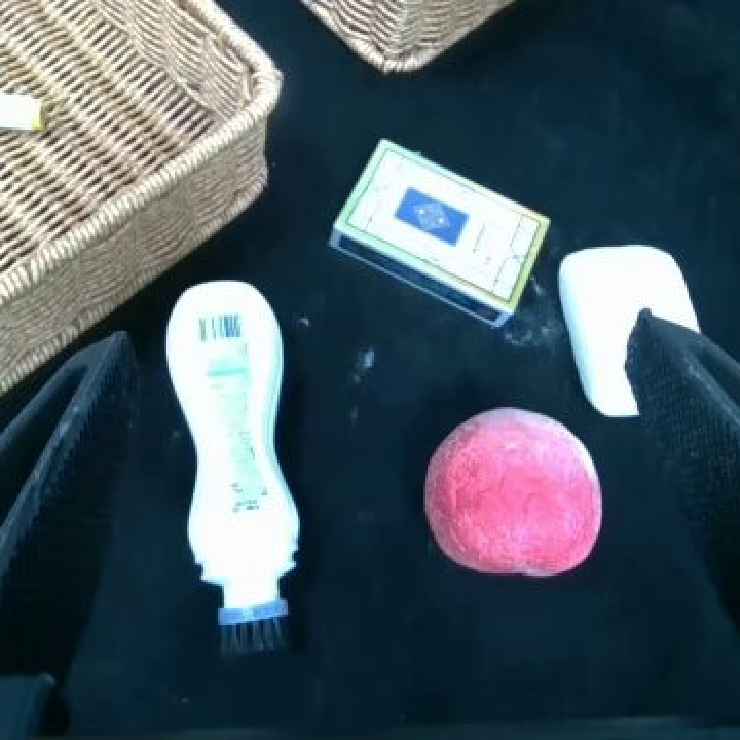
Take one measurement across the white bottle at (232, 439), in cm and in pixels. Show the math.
Actual size ≈ 14.7 cm
Endpoints: (218, 282), (252, 650)
Size in the image = √((252 - 218)² + (650 - 282)²) = 370 px
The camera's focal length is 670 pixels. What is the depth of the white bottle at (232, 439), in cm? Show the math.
Depth = focal length × actual size / size in the image = 670 × 14.7 / 370 = 26.6 cm
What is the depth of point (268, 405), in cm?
27.1
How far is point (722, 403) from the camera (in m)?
0.09
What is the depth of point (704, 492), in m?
0.10
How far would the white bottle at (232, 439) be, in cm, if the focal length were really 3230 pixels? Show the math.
Depth = focal length × actual size / size in the image = 3230 × 14.7 / 370 = 128.3 cm
